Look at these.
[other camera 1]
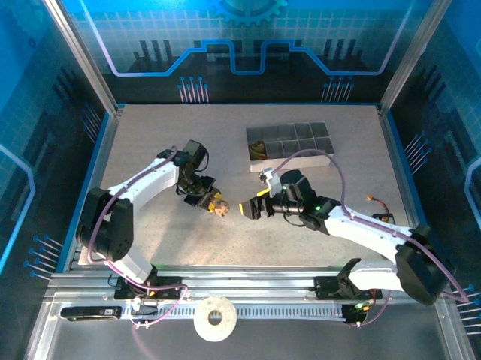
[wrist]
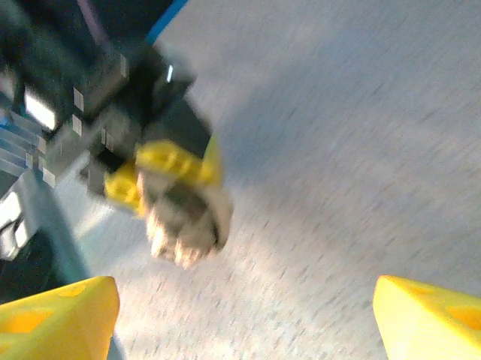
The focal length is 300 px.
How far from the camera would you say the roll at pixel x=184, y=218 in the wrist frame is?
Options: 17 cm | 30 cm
17 cm
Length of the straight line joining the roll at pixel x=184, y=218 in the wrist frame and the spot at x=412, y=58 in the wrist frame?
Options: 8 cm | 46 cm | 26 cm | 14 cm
26 cm
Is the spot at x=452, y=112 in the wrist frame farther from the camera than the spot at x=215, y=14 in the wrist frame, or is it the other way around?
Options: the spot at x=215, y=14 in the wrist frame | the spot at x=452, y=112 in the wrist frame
the spot at x=215, y=14 in the wrist frame
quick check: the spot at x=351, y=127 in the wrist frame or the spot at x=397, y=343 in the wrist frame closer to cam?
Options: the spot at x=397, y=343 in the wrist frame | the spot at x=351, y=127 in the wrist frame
the spot at x=397, y=343 in the wrist frame
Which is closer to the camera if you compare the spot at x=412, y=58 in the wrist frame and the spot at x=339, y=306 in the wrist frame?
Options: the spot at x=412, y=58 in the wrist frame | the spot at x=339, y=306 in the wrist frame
the spot at x=339, y=306 in the wrist frame
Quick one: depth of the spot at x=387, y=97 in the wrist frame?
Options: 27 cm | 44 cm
27 cm
